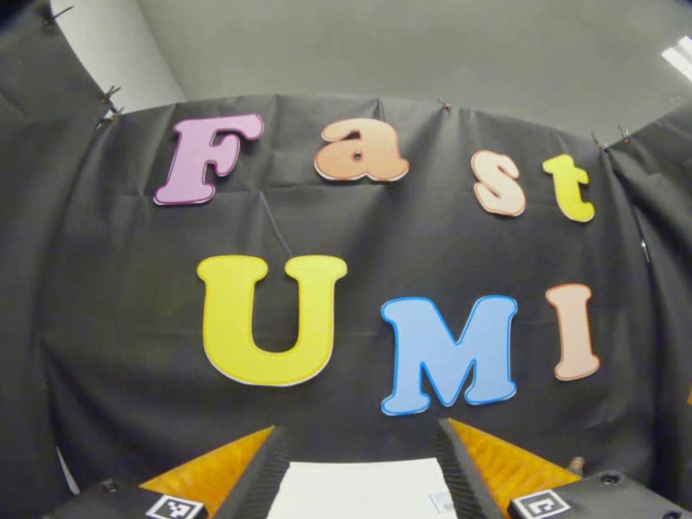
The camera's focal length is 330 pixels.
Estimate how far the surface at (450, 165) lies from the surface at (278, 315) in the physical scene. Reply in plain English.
The direct distance between the surface at (278, 315) and the surface at (450, 165) works out to 671 mm.
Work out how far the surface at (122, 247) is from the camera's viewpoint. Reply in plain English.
The picture puts the surface at (122, 247) at a depth of 691 mm.
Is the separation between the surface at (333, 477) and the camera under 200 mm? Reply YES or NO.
NO
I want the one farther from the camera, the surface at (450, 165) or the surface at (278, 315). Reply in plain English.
Checking the surface at (450, 165) against the surface at (278, 315), the farther from the camera turns out to be the surface at (450, 165).
